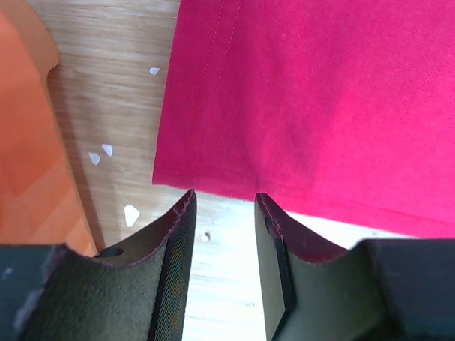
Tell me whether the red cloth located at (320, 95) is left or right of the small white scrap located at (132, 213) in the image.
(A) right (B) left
(A) right
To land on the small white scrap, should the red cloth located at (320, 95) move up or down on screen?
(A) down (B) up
(A) down
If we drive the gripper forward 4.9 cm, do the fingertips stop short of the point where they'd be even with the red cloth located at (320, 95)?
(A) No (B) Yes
(A) No
